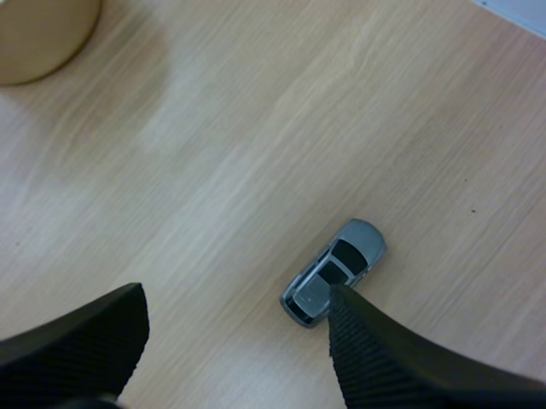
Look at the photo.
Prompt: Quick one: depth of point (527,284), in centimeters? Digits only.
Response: 17.9

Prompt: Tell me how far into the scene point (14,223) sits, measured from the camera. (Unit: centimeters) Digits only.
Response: 23.1

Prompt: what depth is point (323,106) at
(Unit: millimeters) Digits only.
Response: 220

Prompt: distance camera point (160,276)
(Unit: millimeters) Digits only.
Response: 209

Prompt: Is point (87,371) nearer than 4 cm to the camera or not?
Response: No

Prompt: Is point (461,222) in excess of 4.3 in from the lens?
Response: Yes

